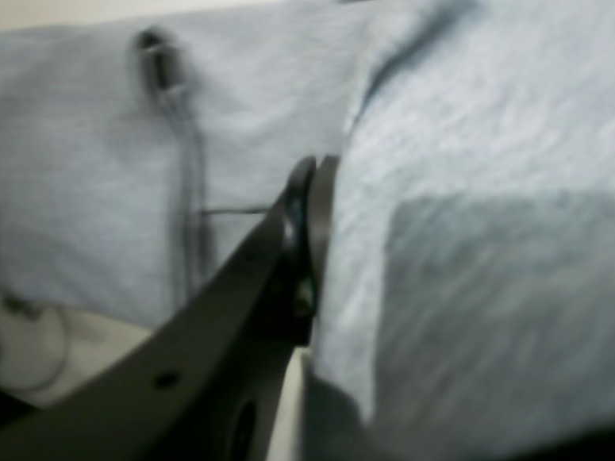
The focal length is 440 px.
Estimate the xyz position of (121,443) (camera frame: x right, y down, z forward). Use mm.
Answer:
(-20, 23, 49)

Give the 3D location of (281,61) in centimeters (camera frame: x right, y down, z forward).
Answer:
(-1.1, -7.8, 20.2)

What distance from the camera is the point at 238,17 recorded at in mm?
214

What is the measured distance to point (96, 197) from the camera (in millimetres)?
242

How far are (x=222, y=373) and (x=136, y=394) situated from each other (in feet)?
0.03

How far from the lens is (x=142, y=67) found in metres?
0.23

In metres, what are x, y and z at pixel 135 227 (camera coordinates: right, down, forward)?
(-0.087, -0.002, 0.235)

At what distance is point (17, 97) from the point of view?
264 millimetres

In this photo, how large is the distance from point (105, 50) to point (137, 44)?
21mm

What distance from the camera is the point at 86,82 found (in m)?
0.25

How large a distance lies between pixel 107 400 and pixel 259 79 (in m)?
0.18

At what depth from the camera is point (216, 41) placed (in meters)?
0.21

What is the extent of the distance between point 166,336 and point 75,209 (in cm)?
20.7

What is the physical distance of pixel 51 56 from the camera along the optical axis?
257mm

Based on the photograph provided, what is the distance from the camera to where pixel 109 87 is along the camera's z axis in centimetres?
24.0

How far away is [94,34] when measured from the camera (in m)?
0.25

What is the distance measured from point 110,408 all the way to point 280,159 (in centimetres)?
16.2
